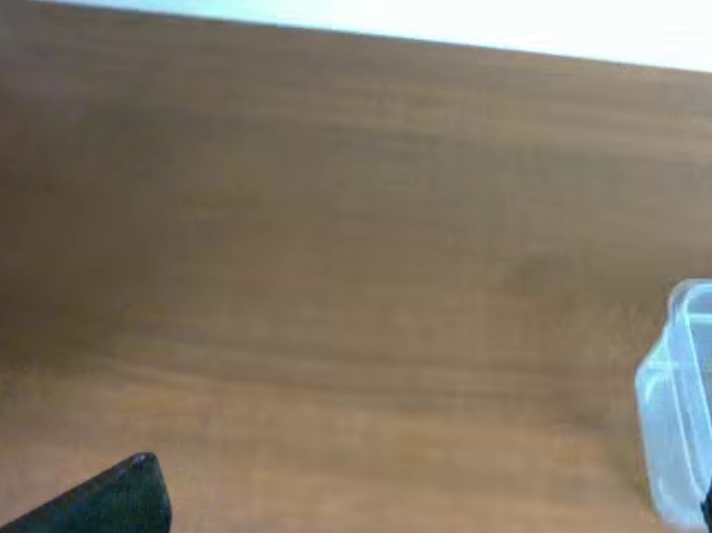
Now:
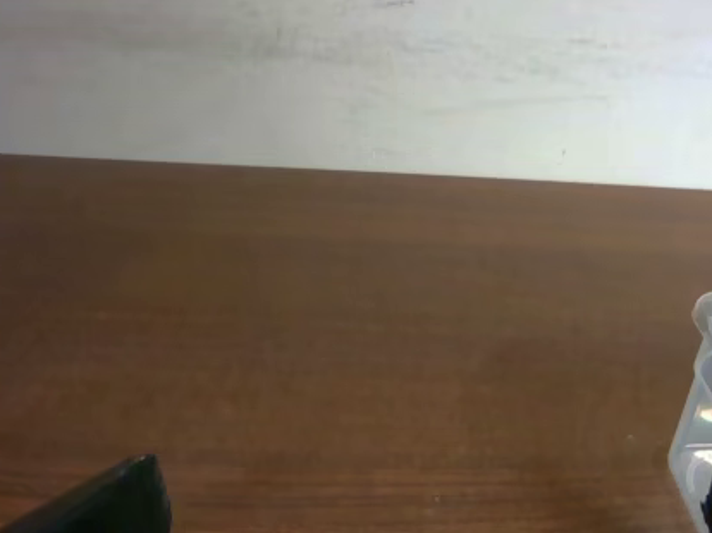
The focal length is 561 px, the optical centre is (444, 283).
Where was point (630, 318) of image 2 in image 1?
[638, 236]
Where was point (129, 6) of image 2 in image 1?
out of view
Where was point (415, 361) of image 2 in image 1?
[454, 273]
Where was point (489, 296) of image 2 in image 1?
[520, 206]
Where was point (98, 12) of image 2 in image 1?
out of view
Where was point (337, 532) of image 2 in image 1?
[397, 414]
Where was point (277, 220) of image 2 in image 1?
[332, 106]
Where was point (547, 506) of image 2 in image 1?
[543, 403]
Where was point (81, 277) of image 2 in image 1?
[172, 172]
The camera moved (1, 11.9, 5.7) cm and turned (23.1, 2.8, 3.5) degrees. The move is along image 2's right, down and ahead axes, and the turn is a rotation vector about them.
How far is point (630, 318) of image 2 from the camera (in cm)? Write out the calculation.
In image 1: (638, 236)
Lens distortion: small
Without the rotation = (638, 236) rotated by (-23.1, -2.8, -3.5) degrees = (619, 456)
Shift in y = 456 − 318 = 138 px
Pixels from centre = 456 − 283 = 173 px
Depth = (focal length × move down − pixels from centre × move ahead) ÷ shift = (561 × 11.9 − 173 × 5.7) ÷ 138 = (6675.9 − 986.1) ÷ 138 = 5689.8 ÷ 138 = 41.2 cm
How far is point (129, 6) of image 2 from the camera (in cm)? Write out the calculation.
In image 1: out of view, so can't triangulate
Depth by eye ≈ 52.6 cm
